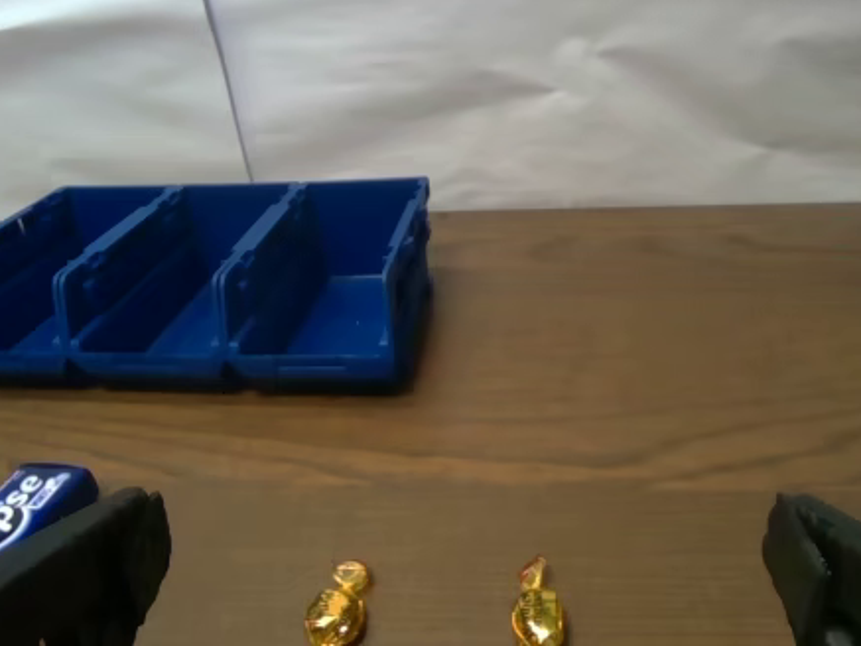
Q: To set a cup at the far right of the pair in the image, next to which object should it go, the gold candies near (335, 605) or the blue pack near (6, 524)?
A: The gold candies.
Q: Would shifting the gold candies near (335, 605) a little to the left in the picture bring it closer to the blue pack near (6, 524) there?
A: Yes.
